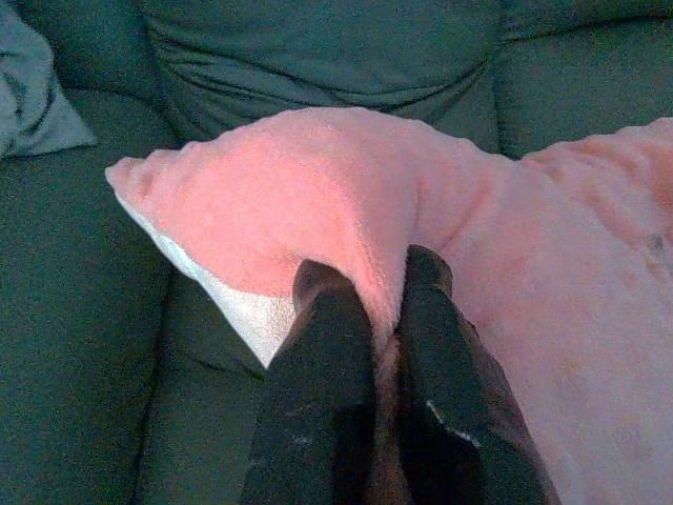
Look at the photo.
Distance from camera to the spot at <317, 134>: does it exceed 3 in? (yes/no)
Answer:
yes
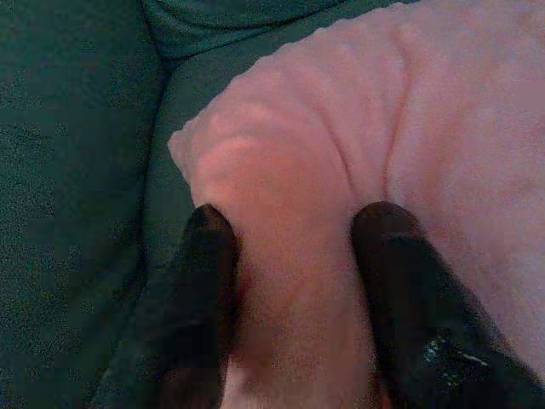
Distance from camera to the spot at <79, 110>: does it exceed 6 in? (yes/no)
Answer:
yes
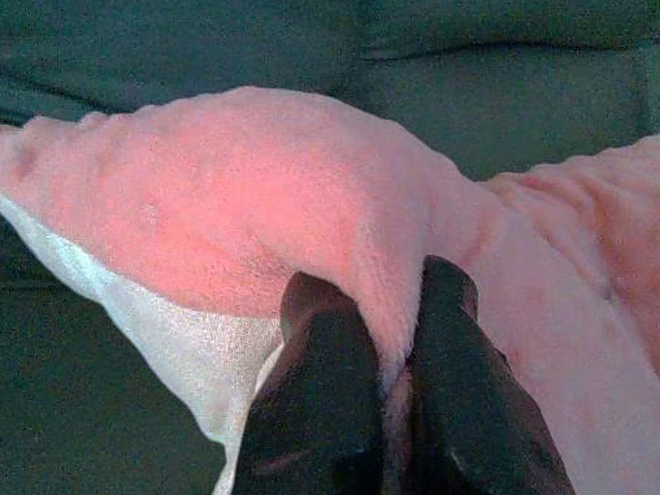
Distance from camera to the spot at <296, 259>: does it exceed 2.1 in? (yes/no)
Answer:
yes
